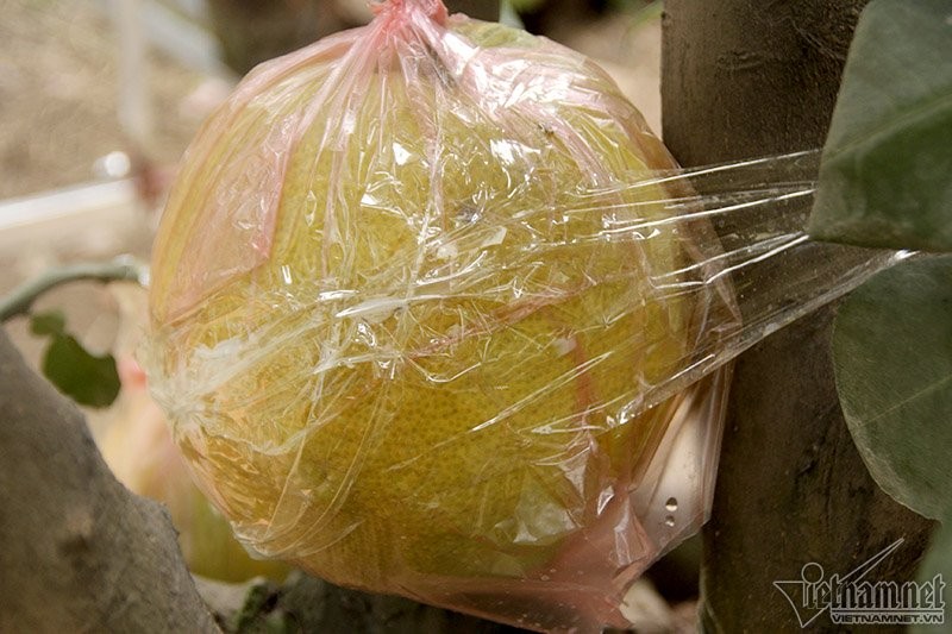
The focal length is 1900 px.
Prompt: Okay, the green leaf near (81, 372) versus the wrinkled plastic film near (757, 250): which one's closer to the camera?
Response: the wrinkled plastic film

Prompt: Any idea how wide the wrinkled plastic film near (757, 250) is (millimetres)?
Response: 81mm

